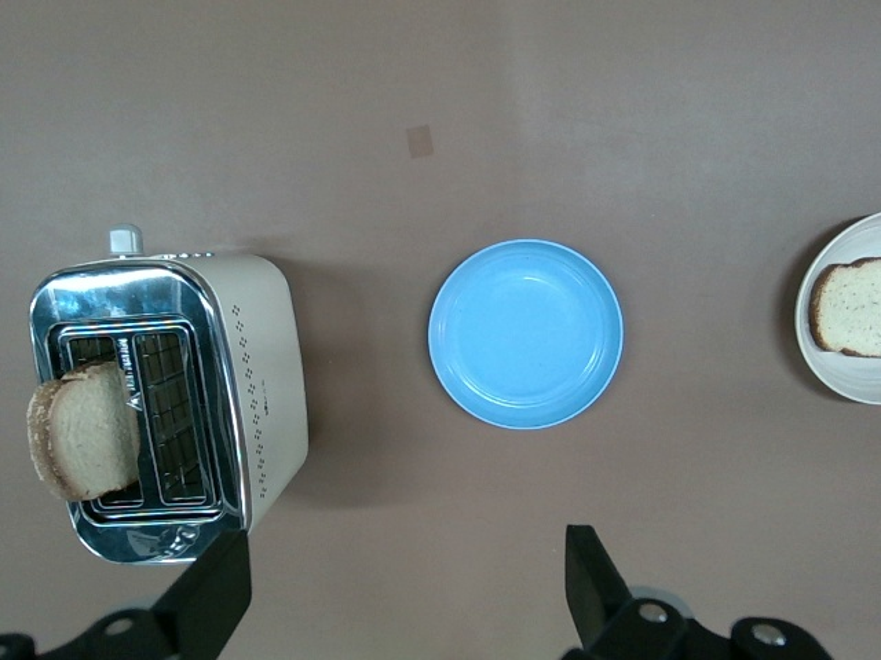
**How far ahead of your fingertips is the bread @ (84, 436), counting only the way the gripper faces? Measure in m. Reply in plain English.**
In the pointing direction, the distance still to close between the jaws and the bread @ (84, 436) is 0.225 meters.

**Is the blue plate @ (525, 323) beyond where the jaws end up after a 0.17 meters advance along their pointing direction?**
yes

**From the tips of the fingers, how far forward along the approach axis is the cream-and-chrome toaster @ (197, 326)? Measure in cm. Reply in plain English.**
Projected onto the approach axis, the distance from the fingertips to the cream-and-chrome toaster @ (197, 326) comes to 23.7 centimeters.

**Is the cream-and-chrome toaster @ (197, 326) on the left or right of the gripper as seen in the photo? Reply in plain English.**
Relative to my fingers, the cream-and-chrome toaster @ (197, 326) is on my left.

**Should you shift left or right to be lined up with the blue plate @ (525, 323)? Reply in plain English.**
The blue plate @ (525, 323) is positioned to the gripper's right.

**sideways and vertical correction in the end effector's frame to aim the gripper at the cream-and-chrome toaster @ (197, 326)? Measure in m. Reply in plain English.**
In gripper coordinates, pointing the fingers straight at the cream-and-chrome toaster @ (197, 326) calls for a shift of 0.175 meters left and 0.049 meters up.

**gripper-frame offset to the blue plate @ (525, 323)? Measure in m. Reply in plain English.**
The hand-frame displacement from the fingertips to the blue plate @ (525, 323) is 0.093 meters right, 0.040 meters up and 0.398 meters forward.

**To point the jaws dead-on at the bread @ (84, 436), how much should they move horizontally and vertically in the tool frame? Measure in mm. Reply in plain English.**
The in-plane displacement from the gripper axis to the bread @ (84, 436) amounts to 257 millimeters left and 32 millimeters down.

